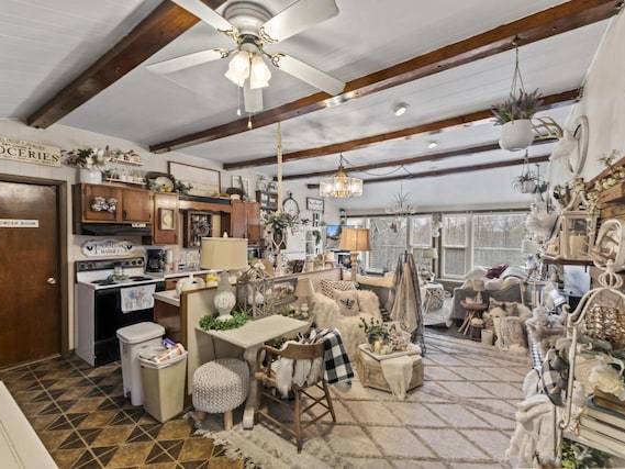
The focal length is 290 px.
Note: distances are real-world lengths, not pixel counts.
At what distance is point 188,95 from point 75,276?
2.74 m

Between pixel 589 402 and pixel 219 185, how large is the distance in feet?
18.1

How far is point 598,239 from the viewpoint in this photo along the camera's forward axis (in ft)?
4.75

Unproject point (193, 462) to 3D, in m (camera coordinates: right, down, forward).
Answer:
(-0.80, 1.55, 2.01)

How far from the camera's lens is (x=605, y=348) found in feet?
3.39

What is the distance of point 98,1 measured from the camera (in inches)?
61.5

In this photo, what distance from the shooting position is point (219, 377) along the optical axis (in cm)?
236

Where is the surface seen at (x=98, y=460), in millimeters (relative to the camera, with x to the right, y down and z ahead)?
(-1465, 1550, 2037)

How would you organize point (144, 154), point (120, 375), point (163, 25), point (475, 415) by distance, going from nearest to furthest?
1. point (163, 25)
2. point (475, 415)
3. point (120, 375)
4. point (144, 154)

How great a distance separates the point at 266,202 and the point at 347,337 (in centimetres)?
387

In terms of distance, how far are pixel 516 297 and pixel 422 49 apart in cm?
389

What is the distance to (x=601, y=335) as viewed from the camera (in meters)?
1.17

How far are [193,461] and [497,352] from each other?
12.1 feet

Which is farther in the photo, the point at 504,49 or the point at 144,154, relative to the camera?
the point at 144,154

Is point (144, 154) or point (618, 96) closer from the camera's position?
point (618, 96)

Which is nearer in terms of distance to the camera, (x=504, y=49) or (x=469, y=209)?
(x=504, y=49)

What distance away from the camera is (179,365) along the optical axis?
2.51 metres

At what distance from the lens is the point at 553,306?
2.96 meters

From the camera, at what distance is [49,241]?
3.63 m

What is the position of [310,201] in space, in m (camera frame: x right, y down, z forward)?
(-0.05, -0.88, 7.86)

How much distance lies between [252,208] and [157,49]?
156 inches

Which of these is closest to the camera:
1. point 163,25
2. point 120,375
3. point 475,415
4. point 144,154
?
point 163,25

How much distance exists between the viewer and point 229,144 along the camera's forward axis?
173 inches
